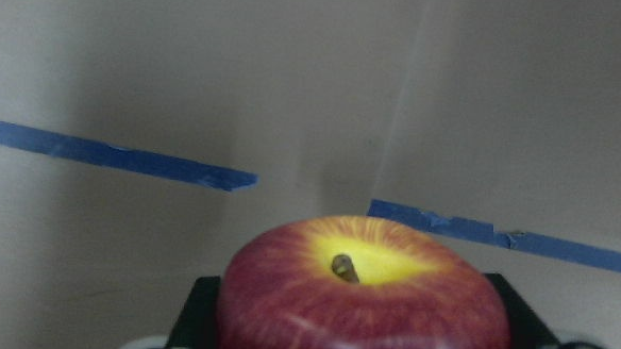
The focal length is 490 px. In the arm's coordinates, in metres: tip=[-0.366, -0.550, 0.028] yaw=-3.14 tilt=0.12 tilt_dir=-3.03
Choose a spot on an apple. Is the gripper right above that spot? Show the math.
Apple: pixel (333, 291)
Where the gripper would land: (328, 244)
Gap right in the picture: about -0.009 m
Gap up in the picture: about 0.015 m, after correcting for the viewing angle (in raw pixels, the point is below the landing spot)
Picture right, in the arm's axes = (cos(yaw), sin(yaw)) = (cos(-3.14), sin(-3.14)) = (-1.000, -0.002)
Picture up, in the arm's axes = (-sin(yaw), cos(yaw)) = (0.002, -1.000)
Move = gap right * picture right + gap up * picture up = -0.009 * (-1.000, -0.002) + 0.015 * (0.002, -1.000) = (0.009, -0.015) m
Goal = tip + move = (-0.366, -0.550) + (0.009, -0.015) = (-0.357, -0.565) m
Length of the move = sqrt(0.009^2 + (-0.015)^2) = 0.017 m
Lined up (within 0.02 m)? 0.017 < 0.02, so yes
